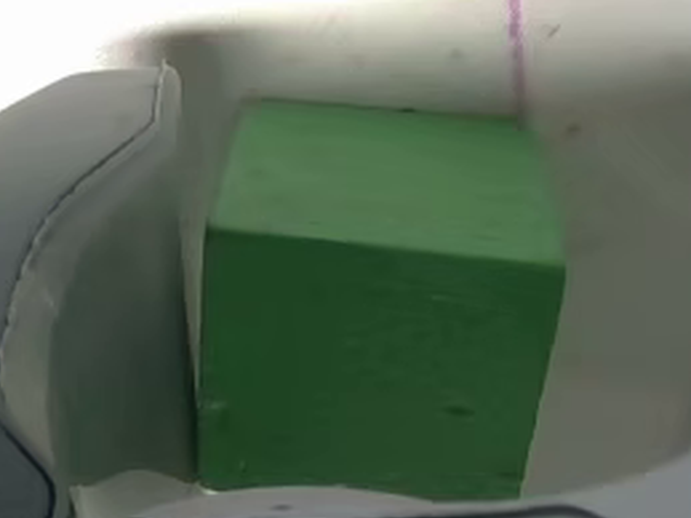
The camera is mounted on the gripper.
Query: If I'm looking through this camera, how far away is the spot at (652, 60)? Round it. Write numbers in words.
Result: Fifteen centimetres.
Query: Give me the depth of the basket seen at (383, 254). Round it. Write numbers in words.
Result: No basket in this image.
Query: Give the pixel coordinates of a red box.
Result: Red box not visible.
